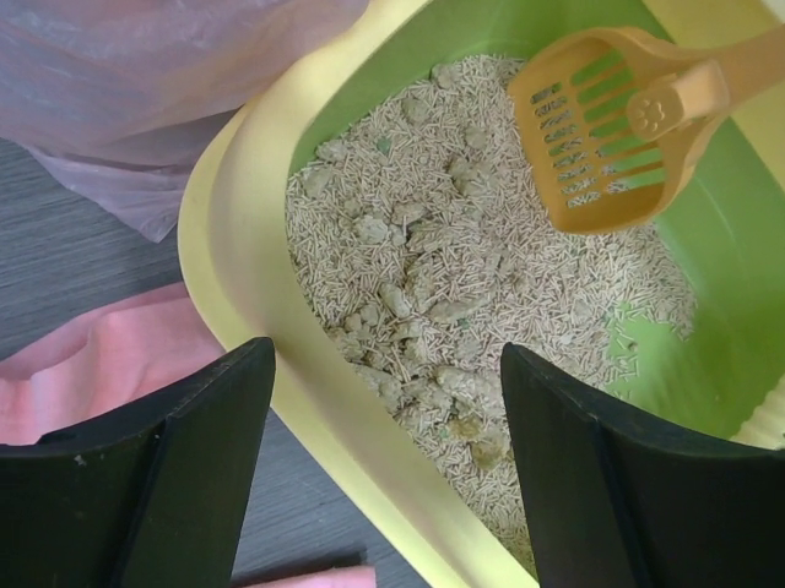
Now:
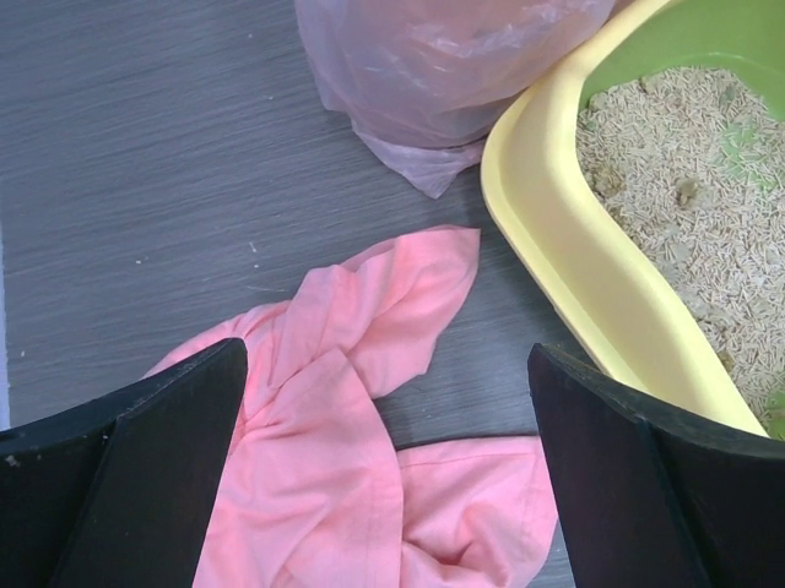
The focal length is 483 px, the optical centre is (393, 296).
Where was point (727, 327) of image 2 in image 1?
hidden
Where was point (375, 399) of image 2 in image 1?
hidden
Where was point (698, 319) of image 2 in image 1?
hidden
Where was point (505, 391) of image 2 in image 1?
[293, 505]
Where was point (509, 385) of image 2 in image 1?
[297, 496]
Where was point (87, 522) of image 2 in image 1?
on the gripper
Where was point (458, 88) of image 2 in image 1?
[119, 108]
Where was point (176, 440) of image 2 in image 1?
on the gripper
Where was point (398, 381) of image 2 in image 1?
hidden
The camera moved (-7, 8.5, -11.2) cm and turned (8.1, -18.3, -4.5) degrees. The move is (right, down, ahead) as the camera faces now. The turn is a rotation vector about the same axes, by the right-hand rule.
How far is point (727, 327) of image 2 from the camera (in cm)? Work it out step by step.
Match in image 1: hidden, so can't triangulate
Depth ≈ 35.8 cm
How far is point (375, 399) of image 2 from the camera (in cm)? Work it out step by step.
Match in image 1: hidden, so can't triangulate
Depth ≈ 38.9 cm
